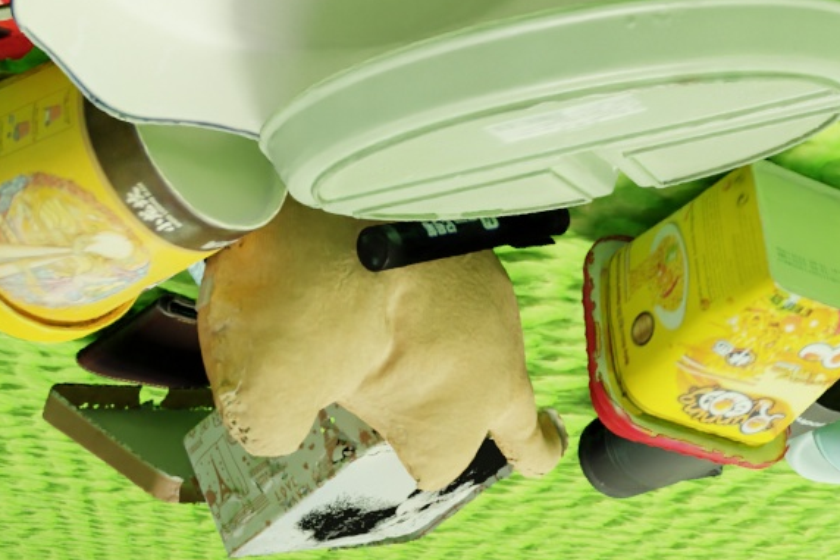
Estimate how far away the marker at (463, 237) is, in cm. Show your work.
Edges: (356, 251), (570, 218)
Actual size across the view ≈ 9.9 cm
Size in the image = √((570 - 356)² + (251 - 218)²) = 217 px
Focal length ≈ 1350 px
Distance = focal length × actual size / size in the image = 1350 × 9.9 / 217 = 61.6 cm
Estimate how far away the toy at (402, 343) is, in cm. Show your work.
Edges: (200, 347), (556, 420)
Actual size across the view ≈ 17.3 cm
Size in the image = √((556 - 200)² + (420 - 347)²) = 363 px
Distance = focal length × actual size / size in the image = 1350 × 17.3 / 363 = 64.3 cm
